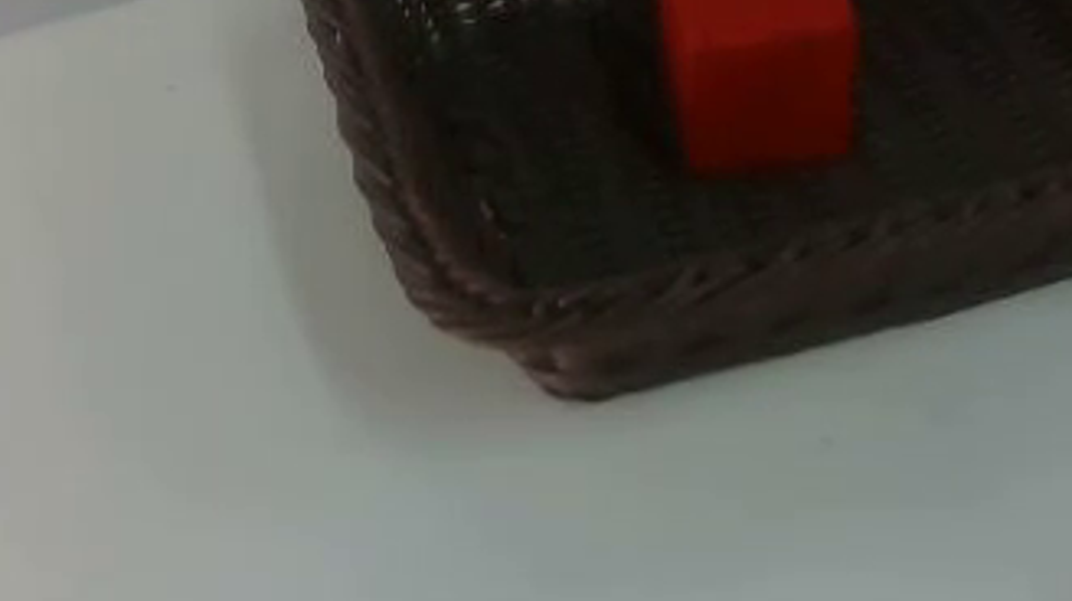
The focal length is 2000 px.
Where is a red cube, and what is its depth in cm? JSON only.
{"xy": [756, 17], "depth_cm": 56.5}
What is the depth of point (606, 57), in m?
0.632
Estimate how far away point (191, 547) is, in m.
0.543
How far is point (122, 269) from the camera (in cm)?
60.2
